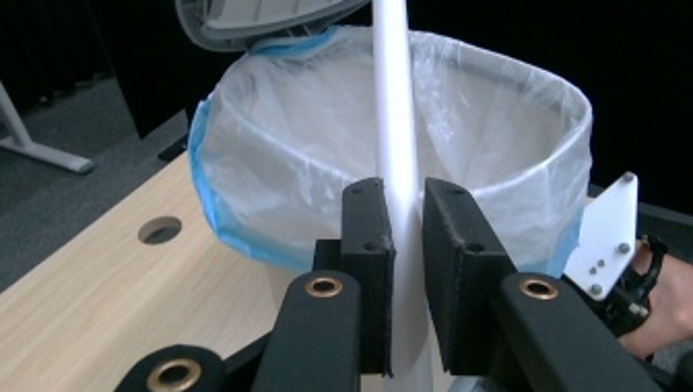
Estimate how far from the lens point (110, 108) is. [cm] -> 214.0 centimeters.
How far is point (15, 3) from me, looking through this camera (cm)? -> 192.6 centimeters.
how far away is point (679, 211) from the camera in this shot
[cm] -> 117.2 centimeters.
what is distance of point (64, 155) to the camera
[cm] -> 177.0 centimeters.
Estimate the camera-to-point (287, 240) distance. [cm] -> 21.9 centimeters.
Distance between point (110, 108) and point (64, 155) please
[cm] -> 45.1 centimeters.
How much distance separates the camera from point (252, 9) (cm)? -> 27.8 centimeters.
